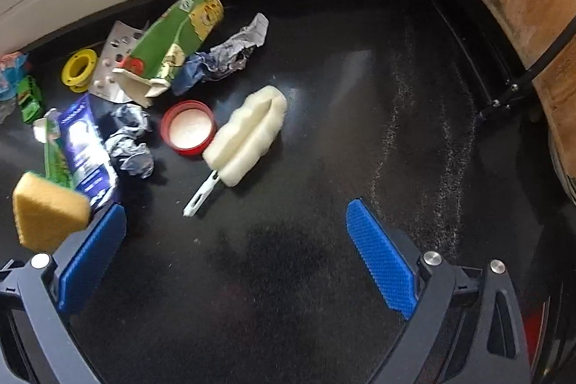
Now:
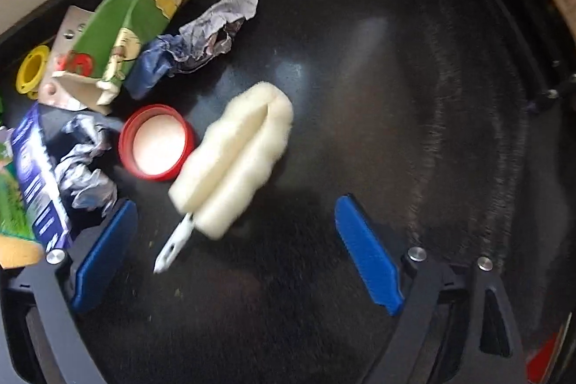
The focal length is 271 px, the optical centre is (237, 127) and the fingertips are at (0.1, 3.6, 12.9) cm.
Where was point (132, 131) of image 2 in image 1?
[169, 118]
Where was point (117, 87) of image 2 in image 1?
[169, 83]
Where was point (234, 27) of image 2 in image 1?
[248, 51]
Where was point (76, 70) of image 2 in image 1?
[131, 69]
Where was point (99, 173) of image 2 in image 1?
[144, 146]
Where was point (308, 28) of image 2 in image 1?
[303, 56]
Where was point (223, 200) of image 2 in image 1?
[240, 158]
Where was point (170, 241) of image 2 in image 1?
[197, 193]
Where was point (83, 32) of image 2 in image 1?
[133, 43]
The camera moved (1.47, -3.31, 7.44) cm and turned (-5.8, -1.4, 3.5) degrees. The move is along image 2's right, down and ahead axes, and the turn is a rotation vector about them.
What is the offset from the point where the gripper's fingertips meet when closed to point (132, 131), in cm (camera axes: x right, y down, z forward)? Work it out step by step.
Same point in image 1: (169, 118)
Lens distortion: too large to triangulate
Estimated depth ≈ 17.9 cm
Right of the camera ≈ -7.3 cm
Down from the camera ≈ 0.3 cm
From the fingertips = (right, down, depth) - fingertips = (-7.3, 0.3, 17.9) - (0.1, 3.6, 12.9) = (-7.4, -3.3, 5.0) cm
Would the fingertips close on that exact spot? no
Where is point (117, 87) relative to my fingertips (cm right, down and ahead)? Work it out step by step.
Same point in image 1: (169, 83)
Lens distortion: too large to triangulate
Estimated depth ≈ 14.8 cm
Right of the camera ≈ -7.1 cm
Down from the camera ≈ -2.3 cm
From the fingertips = (right, down, depth) - fingertips = (-7.1, -2.3, 14.8) - (0.1, 3.6, 12.9) = (-7.2, -5.9, 1.9) cm
Would the fingertips close on that exact spot? no
